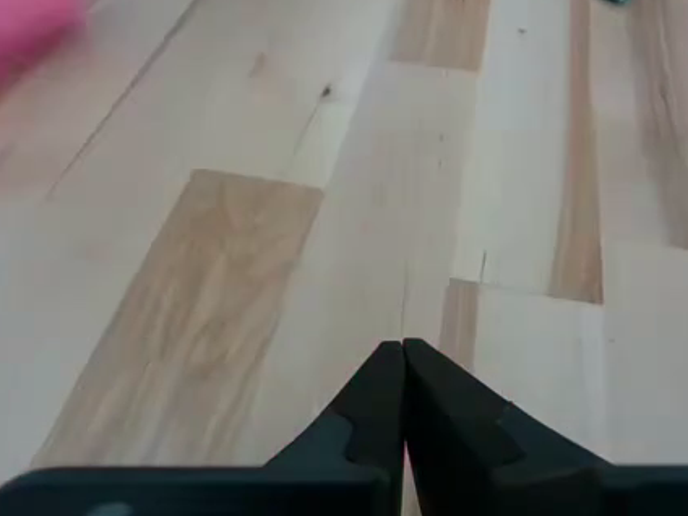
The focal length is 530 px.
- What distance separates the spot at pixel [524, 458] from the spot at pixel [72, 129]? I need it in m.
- approximately 0.195 meters
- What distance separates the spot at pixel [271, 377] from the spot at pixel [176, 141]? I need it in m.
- approximately 0.099 meters
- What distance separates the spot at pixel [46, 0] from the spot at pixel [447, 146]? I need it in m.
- approximately 0.175 meters
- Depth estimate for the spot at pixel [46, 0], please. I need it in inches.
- approximately 8.6 inches
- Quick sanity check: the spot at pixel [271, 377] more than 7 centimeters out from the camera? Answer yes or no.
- yes
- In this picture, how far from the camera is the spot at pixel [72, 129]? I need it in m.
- approximately 0.194 meters
